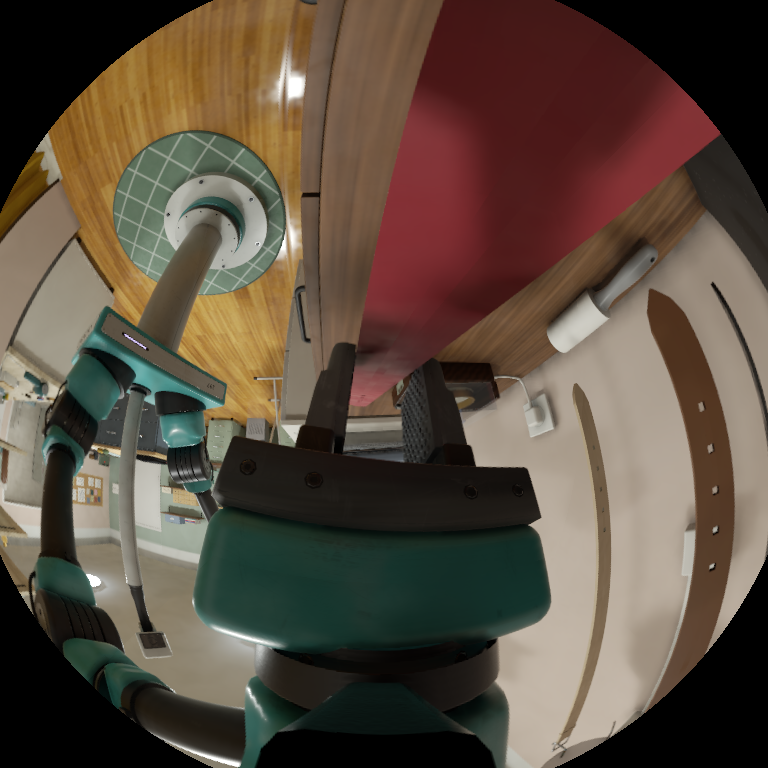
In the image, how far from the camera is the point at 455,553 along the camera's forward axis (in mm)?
50

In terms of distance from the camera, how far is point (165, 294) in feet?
1.79

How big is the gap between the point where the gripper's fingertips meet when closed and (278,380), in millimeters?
2528

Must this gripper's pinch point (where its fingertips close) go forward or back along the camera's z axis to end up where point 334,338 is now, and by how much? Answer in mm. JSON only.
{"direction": "forward", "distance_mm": 212}

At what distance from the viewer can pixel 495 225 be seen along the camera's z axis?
0.03 meters

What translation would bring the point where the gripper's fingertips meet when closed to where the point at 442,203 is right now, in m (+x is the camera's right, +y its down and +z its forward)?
(0.009, -0.021, -0.104)

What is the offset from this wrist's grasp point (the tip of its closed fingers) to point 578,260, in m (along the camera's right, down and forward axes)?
(0.235, -0.145, 0.084)

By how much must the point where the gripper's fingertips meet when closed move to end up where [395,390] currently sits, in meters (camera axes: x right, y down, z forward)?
(0.025, 0.016, 0.378)

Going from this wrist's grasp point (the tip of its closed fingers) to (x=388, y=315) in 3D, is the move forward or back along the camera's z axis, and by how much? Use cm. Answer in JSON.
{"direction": "back", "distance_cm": 6.4}

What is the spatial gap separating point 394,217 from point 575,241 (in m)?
0.03

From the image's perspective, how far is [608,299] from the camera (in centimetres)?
22.9

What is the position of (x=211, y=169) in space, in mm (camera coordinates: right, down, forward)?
(-687, -854, 576)

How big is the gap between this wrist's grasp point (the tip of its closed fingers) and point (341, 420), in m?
0.05

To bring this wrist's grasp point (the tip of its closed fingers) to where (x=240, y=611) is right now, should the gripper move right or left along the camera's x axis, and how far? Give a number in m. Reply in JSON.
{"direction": "left", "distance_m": 0.028}

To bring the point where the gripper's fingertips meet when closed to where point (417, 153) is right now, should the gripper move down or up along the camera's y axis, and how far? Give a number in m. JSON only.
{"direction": "up", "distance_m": 0.023}

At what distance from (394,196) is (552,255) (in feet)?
0.09

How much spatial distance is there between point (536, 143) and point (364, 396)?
0.26 meters

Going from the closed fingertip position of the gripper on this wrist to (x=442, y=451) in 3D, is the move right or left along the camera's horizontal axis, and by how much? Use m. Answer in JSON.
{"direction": "right", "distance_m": 0.021}

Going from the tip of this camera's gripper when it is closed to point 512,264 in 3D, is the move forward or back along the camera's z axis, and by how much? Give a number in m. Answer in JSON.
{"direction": "back", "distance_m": 0.094}

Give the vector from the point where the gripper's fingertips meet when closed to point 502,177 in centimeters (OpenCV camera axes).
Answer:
(1.6, -2.2, -11.0)
